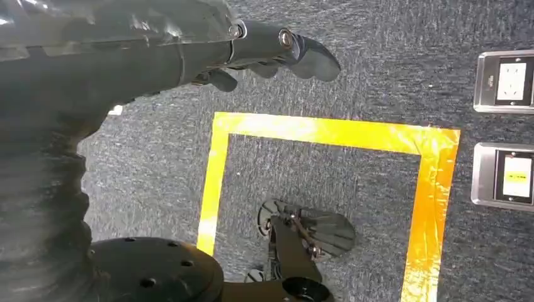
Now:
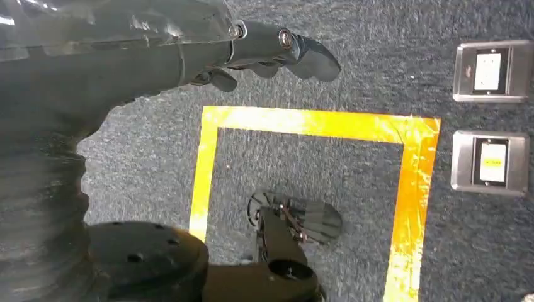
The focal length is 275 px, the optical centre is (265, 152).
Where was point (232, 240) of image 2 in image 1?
[241, 249]
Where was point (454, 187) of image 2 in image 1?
[475, 201]
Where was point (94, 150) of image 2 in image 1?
[106, 153]
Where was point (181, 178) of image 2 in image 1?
[190, 185]
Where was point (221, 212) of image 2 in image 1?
[230, 220]
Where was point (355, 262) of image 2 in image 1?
[368, 276]
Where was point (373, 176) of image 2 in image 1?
[388, 187]
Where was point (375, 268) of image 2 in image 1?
[389, 284]
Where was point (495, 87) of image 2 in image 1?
[520, 98]
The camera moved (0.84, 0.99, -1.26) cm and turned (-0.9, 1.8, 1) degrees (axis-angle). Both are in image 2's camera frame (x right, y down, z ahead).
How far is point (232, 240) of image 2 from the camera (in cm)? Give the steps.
In image 1: (241, 249)
Lens distortion: small
Without the rotation = (241, 249) rotated by (0.9, -1.8, -1) degrees = (234, 245)
Disparity in y = 245 − 240 = 5 px, too small to triangulate
Depth by eye ≈ 86.2 cm
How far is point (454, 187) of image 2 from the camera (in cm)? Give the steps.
In image 1: (475, 201)
Lens distortion: small
Without the rotation = (475, 201) rotated by (0.9, -1.8, -1) degrees = (462, 192)
Disparity in x = 462 − 454 = 8 px, too small to triangulate
Depth by eye ≈ 61.8 cm
